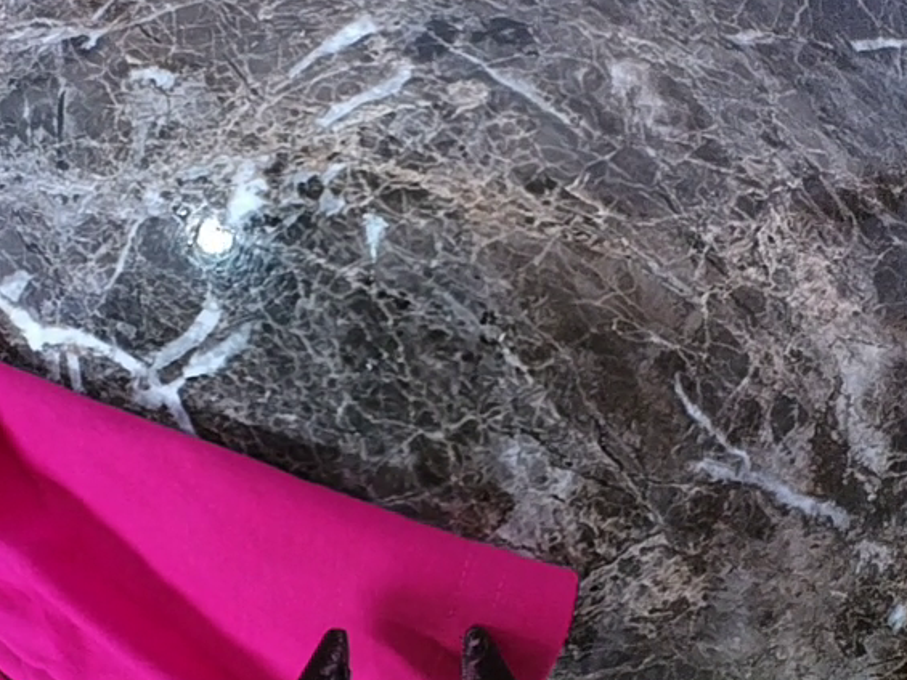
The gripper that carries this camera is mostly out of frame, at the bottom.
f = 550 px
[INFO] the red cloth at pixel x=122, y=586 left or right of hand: left
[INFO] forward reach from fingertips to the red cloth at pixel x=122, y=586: 0.7in
